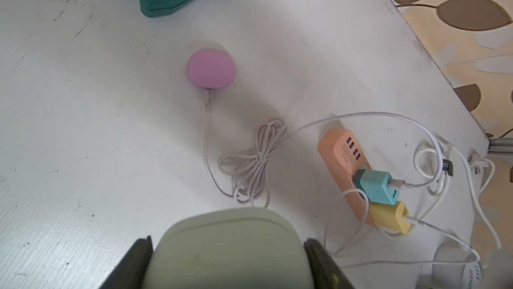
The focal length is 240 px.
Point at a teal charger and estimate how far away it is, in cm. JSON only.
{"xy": [371, 180], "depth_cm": 33.5}
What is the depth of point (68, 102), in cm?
23.6
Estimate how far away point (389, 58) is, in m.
0.473
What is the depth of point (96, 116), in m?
0.246
